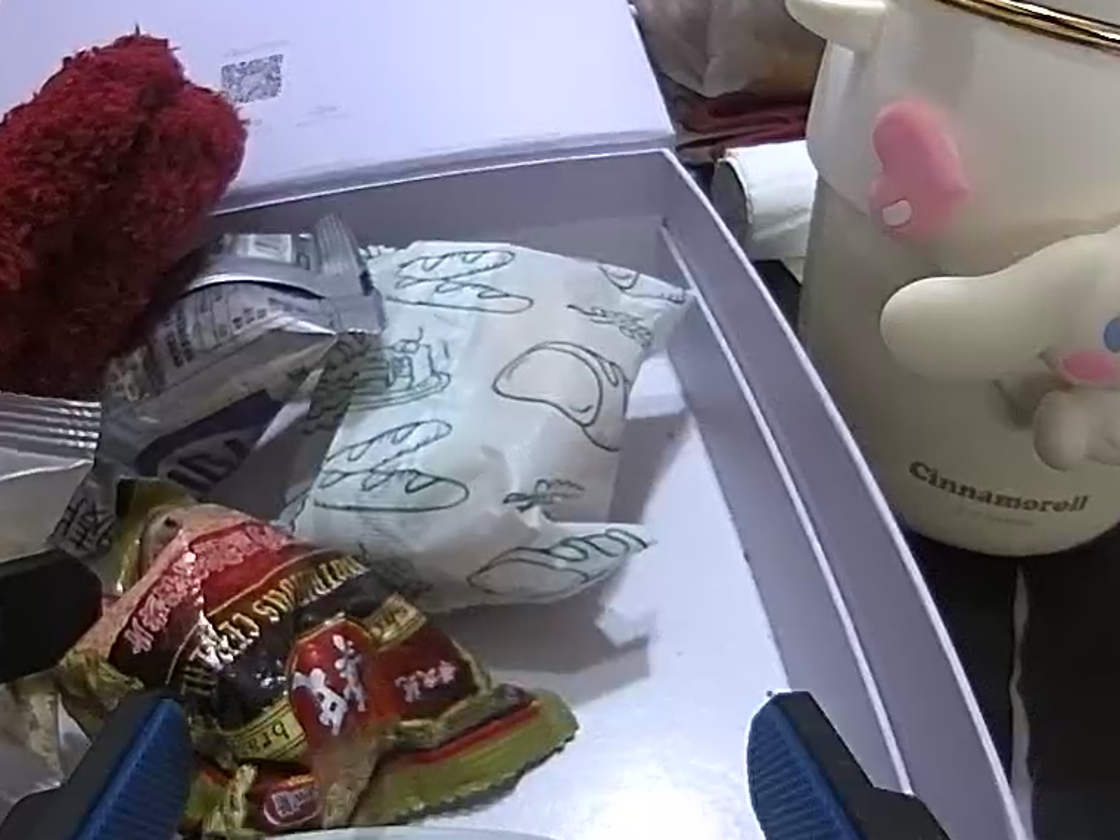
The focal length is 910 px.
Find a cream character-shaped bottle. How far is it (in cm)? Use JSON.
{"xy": [1042, 291], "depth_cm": 11.5}
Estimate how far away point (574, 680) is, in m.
0.173
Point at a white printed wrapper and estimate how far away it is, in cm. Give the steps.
Location: (460, 442)
Opposite edges: (312, 392), (618, 456)
Size in pixels = √((618 − 312)² + (456 − 392)²) = 313 px
True size ≈ 6.2 cm
Depth = focal length × true size / size in pixels = 910 × 6.2 / 313 = 18.0 cm
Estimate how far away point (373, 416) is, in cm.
17.6
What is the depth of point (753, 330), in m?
0.174
